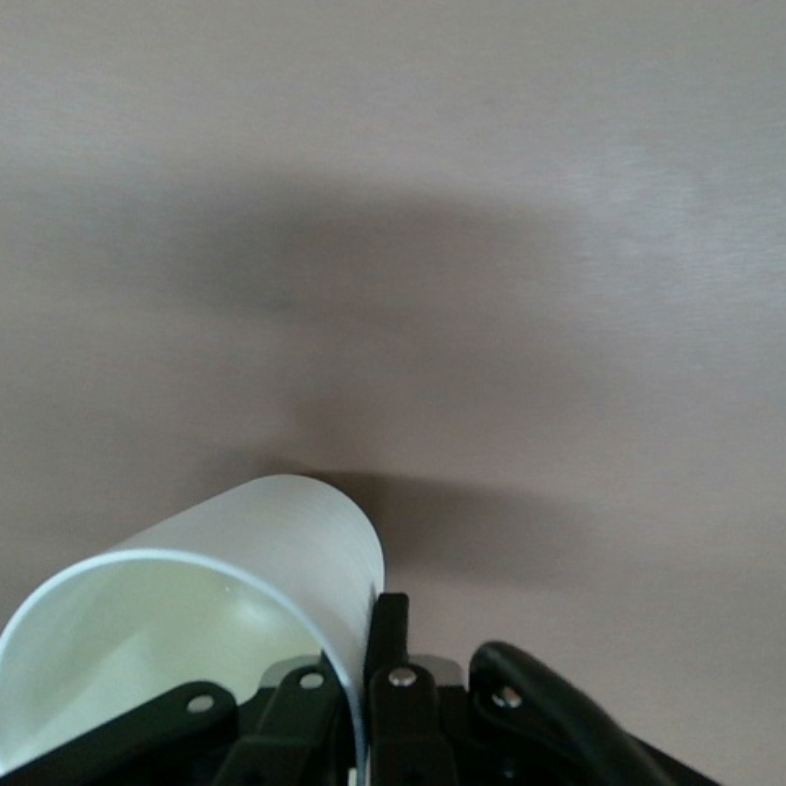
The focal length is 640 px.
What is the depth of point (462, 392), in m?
0.19
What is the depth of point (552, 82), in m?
0.17
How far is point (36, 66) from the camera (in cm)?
18.1
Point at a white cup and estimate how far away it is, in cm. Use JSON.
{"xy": [261, 577], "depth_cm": 11.4}
